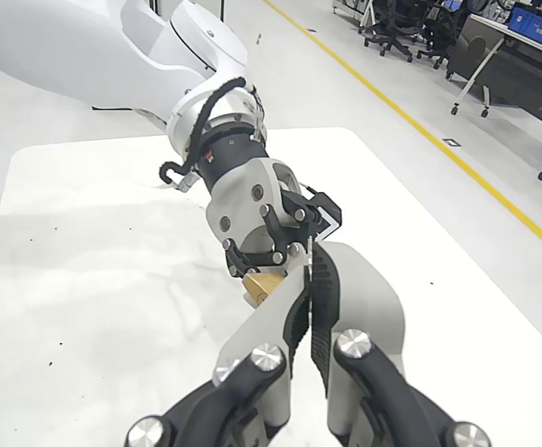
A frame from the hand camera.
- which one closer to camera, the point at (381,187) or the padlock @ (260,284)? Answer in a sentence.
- For the point at (381,187) versus the padlock @ (260,284), closer to the camera is the padlock @ (260,284).
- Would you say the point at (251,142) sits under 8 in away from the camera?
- No.
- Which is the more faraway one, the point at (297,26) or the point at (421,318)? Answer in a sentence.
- In terms of distance to the camera, between the point at (297,26) and the point at (421,318) the larger belongs to the point at (297,26).
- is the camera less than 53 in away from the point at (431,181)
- No.
